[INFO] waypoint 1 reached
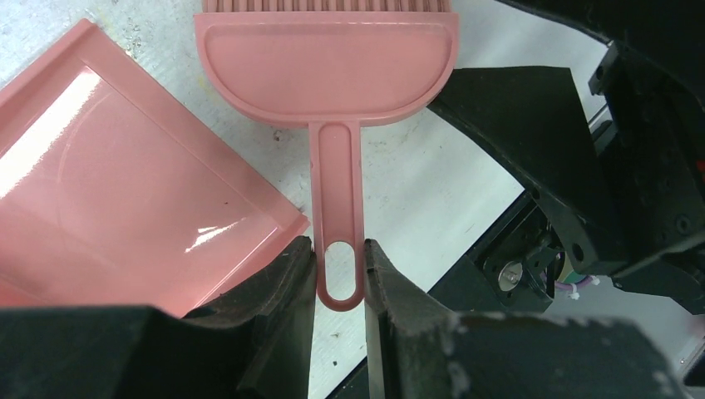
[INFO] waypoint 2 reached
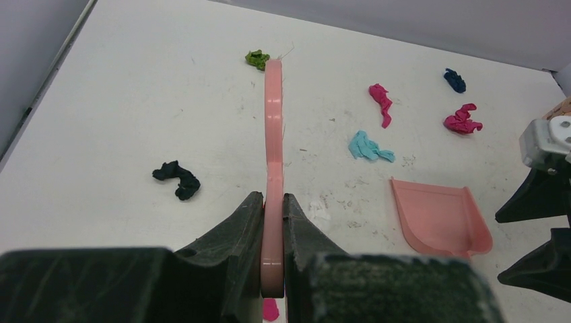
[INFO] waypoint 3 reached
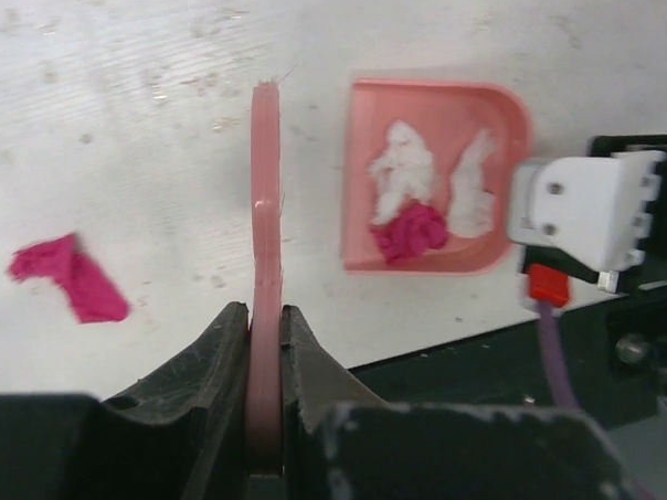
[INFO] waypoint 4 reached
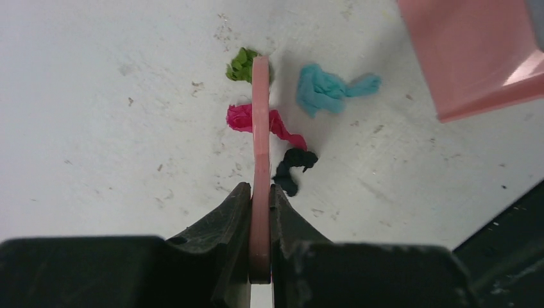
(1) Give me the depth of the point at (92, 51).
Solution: 33.9 centimetres
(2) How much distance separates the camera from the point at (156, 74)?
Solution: 33.0 centimetres
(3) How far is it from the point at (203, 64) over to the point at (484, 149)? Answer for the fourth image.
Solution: 30.8 centimetres
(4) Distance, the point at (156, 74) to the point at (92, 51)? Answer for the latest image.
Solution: 9.1 centimetres
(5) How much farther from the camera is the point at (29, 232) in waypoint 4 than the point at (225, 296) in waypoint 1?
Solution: 39.7 centimetres
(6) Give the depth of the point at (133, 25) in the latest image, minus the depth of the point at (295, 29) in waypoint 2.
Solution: -31.6 centimetres
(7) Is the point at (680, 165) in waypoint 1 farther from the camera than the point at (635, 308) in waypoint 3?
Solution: No
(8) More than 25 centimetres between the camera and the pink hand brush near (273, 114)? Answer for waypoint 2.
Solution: No
